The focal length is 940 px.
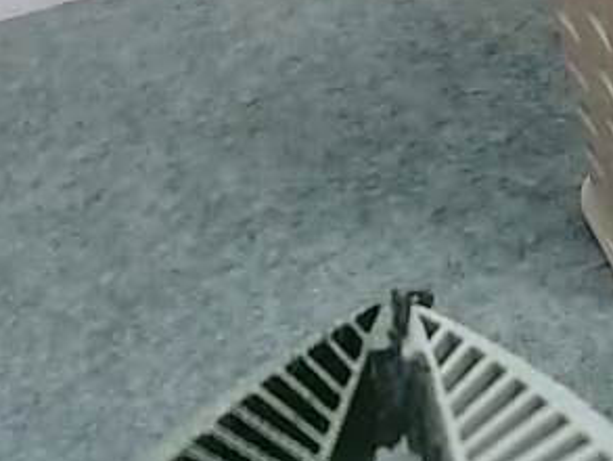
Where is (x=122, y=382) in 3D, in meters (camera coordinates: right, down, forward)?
(-0.055, 0.046, 0.301)

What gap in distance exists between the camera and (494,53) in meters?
0.351

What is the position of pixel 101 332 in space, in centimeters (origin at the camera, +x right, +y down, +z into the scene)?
(-6.5, 3.2, 31.9)

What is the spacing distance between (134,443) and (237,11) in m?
0.220

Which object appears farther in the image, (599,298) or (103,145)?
(103,145)

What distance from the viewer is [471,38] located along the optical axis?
36.4 cm

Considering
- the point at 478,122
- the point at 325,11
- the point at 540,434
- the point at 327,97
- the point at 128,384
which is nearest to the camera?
the point at 540,434

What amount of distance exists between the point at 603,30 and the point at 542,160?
11.5cm

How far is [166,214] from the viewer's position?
35.0cm

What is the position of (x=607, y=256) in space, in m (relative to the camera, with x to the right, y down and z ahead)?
(0.087, 0.008, 0.267)

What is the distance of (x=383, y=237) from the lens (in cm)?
30.5

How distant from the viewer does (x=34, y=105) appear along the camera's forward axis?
43.0 centimetres

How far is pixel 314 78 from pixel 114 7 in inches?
5.55

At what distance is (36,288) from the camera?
13.57 inches

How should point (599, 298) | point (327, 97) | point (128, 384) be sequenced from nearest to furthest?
1. point (599, 298)
2. point (128, 384)
3. point (327, 97)

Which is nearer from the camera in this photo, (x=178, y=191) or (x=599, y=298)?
(x=599, y=298)

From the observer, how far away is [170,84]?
0.408 m

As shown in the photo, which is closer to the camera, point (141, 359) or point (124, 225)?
point (141, 359)

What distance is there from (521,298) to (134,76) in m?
0.222

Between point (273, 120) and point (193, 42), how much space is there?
80 mm

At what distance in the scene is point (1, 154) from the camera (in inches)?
16.20

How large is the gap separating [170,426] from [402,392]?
0.173 metres

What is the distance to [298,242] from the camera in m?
0.317
